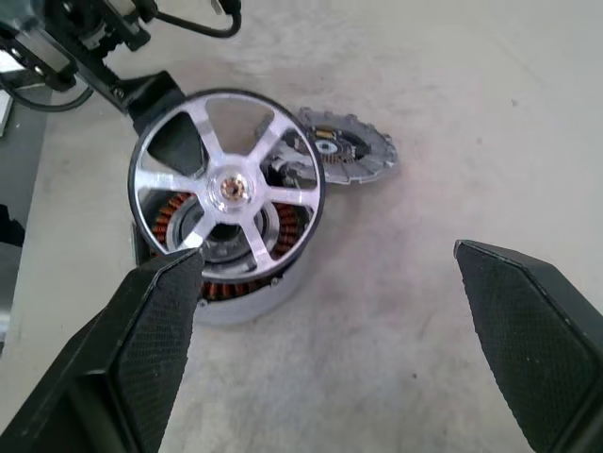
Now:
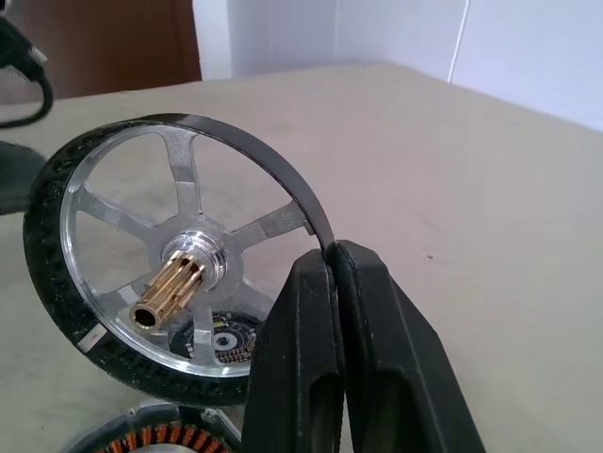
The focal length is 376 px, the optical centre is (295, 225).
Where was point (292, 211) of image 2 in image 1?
moved
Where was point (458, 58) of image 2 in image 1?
out of view
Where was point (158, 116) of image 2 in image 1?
on the gripper
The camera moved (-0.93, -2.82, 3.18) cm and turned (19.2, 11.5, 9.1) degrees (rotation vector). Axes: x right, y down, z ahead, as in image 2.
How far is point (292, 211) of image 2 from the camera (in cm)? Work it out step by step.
In image 1: it moved, so can't triangulate
Depth by eye ≈ 9.4 cm
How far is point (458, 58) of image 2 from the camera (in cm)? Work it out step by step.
In image 1: out of view, so can't triangulate
Depth by eye ≈ 78.2 cm
